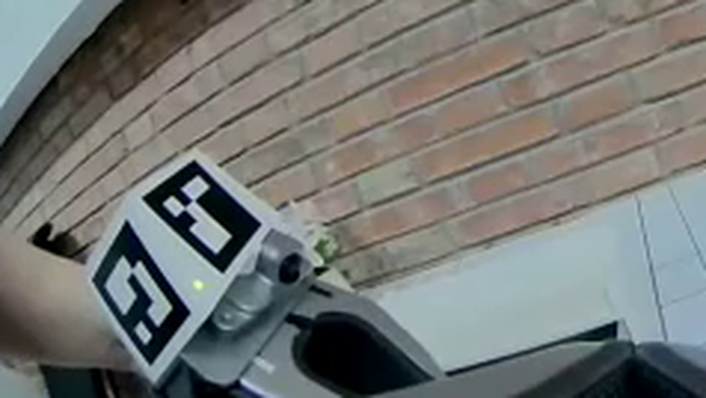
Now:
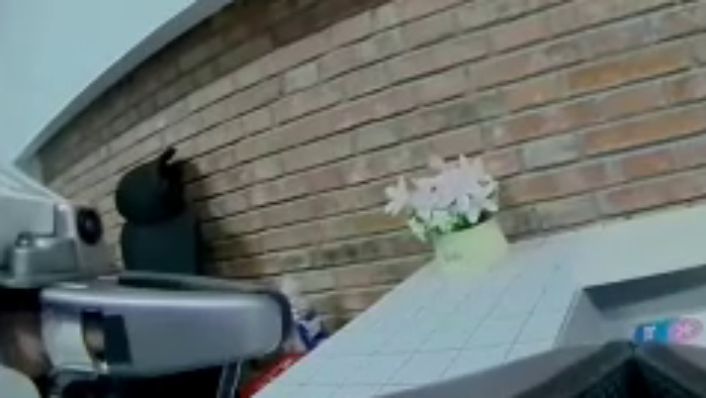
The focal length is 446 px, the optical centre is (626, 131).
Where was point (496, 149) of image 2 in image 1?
[331, 187]
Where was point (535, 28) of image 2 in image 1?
[348, 40]
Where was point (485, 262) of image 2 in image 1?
hidden
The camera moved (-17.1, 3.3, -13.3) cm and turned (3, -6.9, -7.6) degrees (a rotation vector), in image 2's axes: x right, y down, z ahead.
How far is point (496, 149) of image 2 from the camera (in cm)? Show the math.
Match in image 1: (331, 187)
Lens distortion: too large to triangulate
Estimated depth ≈ 86.9 cm
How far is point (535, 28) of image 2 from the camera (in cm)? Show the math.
Match in image 1: (348, 40)
Lens distortion: too large to triangulate
Estimated depth ≈ 83.3 cm
